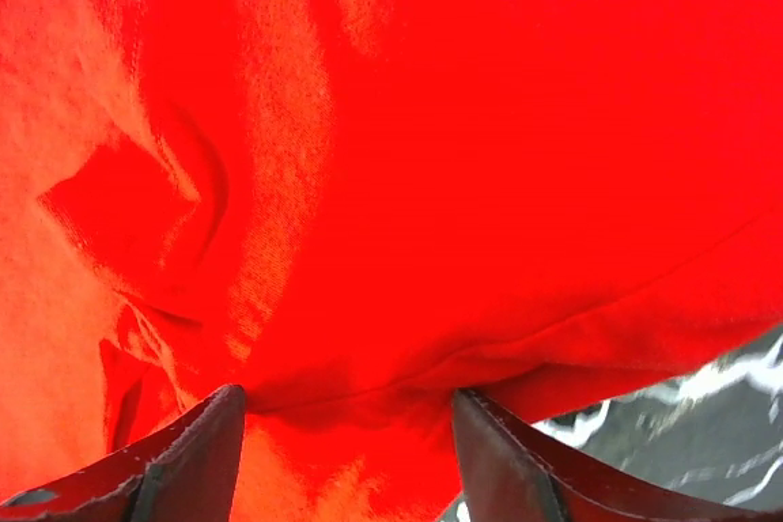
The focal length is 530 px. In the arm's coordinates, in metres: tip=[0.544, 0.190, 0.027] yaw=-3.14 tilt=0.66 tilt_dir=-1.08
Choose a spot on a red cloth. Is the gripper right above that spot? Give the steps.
Red cloth: pixel (352, 207)
Spot straight below the gripper: (347, 397)
Error right in the image ~ 0.002 m
Error up in the image ~ 0.052 m
Image right, in the arm's axes = (cos(yaw), sin(yaw)) = (cos(-3.14), sin(-3.14)) = (-1.000, -0.002)
Image up, in the arm's axes = (-sin(yaw), cos(yaw)) = (0.002, -1.000)
Move = error right * image right + error up * image up = 0.002 * (-1.000, -0.002) + 0.052 * (0.002, -1.000) = (-0.002, -0.052) m
New position = tip + move = (0.544, 0.190) + (-0.002, -0.052) = (0.542, 0.138) m
Length of the move = sqrt((-0.002)**2 + (-0.052)**2) = 0.052 m
Lined up (within 0.02 m)? 0.052 >= 0.02, so no
